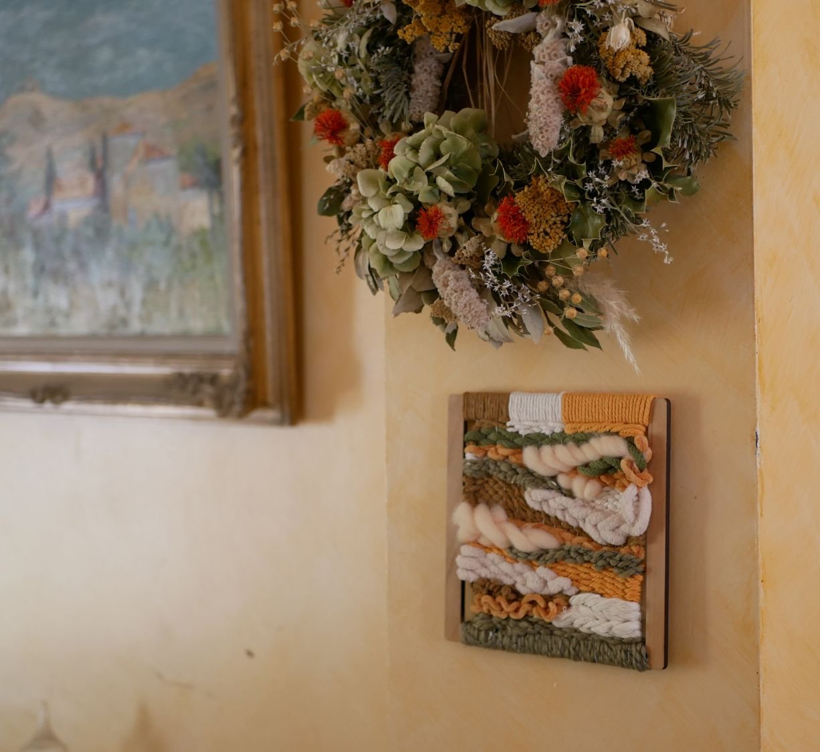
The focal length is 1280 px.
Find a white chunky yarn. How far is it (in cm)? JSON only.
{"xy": [598, 513], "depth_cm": 113.5}
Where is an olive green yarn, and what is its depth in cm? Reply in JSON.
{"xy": [552, 642], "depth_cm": 116.1}
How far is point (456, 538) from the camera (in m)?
1.216
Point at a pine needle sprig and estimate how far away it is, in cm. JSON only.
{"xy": [697, 95], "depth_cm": 105.5}
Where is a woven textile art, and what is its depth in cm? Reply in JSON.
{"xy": [558, 525], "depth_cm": 115.7}
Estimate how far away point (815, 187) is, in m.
1.031
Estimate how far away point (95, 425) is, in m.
1.686
